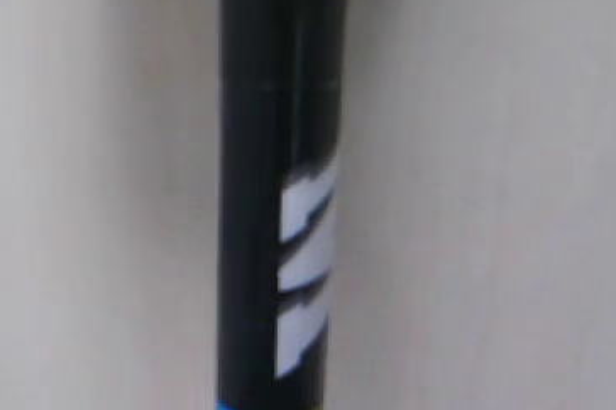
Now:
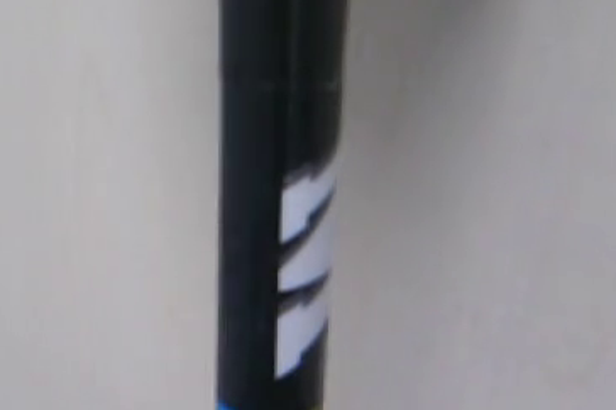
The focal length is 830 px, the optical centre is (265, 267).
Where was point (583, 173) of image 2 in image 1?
[519, 216]
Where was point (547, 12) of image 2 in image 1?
[459, 59]
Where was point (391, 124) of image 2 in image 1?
hidden
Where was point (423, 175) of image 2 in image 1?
[355, 241]
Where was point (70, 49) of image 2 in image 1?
out of view
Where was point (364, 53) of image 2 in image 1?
hidden
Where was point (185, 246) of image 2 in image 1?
[105, 357]
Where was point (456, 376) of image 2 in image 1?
out of view
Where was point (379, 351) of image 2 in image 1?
out of view
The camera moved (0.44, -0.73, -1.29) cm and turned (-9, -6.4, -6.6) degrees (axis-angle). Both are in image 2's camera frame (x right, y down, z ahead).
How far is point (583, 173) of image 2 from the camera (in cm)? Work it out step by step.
Same point in image 1: (519, 216)
Lens distortion: small
With the camera's turn undone = (519, 216) rotated by (9, 6.4, 6.6) degrees = (643, 115)
Disparity in x = 643 − 583 = 60 px
Pixels from centre = 643 − 265 = 378 px
Depth = (focal length × move right − pixels from centre × move ahead) / disparity = (830 × 0.44 − 378 × (-1.29)) / 60 = (365.2 − (-487.62)) / 60 = 852.82 / 60 = 14.2 cm
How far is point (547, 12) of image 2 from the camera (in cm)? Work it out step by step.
Same point in image 1: (459, 59)
Lens distortion: small
With the camera's turn undone = (459, 59) rotated by (9, 6.4, 6.6) degrees = (606, -65)
Disparity in y = -65 − 12 = -77 px
Pixels from centre = -65 − 267 = -332 px
Depth = (focal length × move down − pixels from centre × move ahead) / disparity = (830 × (-0.73) − (-332) × (-1.29)) / (-77) = (-605.9 − 428.28) / (-77) = -1034.18 / (-77) = 13.4 cm
